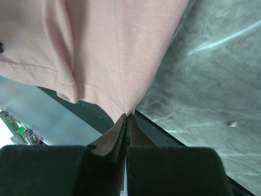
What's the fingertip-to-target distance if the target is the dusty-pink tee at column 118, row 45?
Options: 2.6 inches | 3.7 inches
2.6 inches
